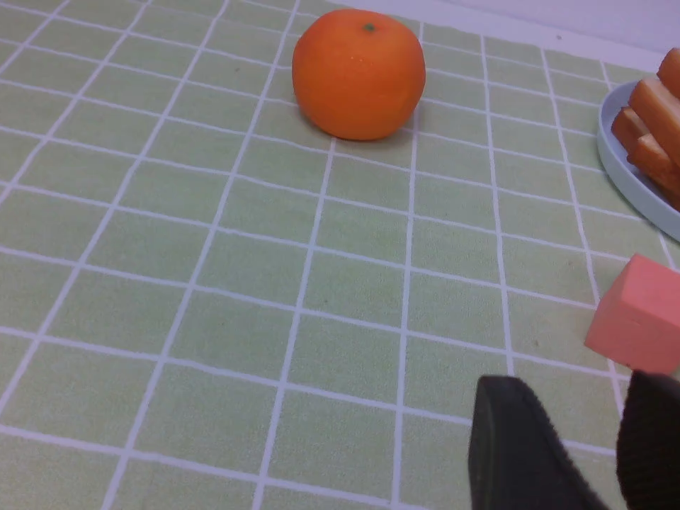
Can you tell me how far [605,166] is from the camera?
0.395 m

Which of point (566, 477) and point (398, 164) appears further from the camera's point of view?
point (398, 164)

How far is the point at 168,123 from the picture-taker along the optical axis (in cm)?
35.5

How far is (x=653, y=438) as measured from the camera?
10.4 cm

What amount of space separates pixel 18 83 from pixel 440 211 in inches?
9.62

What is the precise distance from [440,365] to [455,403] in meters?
0.018

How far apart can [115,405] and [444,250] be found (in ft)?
0.569

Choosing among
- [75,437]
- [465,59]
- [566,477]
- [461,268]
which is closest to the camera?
[566,477]

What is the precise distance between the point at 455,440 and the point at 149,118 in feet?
0.774

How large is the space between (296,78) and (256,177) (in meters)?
0.065

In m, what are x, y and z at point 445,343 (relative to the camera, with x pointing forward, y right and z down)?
(0.283, 0.047, 0.039)

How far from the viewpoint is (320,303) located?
0.936 feet

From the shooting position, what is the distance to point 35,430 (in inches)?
8.73

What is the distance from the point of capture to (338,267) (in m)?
0.303

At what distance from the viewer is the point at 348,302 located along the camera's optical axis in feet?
0.948

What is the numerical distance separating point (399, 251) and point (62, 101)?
0.664 feet

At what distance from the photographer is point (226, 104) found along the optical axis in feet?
1.241

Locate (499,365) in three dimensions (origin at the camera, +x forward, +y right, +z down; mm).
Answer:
(281, 70, 48)

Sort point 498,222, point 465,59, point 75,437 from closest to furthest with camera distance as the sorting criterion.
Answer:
point 75,437 → point 498,222 → point 465,59

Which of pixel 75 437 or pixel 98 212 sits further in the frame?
pixel 98 212

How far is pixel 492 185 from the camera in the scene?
0.371 meters

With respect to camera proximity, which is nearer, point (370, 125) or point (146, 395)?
point (146, 395)

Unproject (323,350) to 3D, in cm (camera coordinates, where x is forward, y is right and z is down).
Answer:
(26.8, -0.7, 4.0)
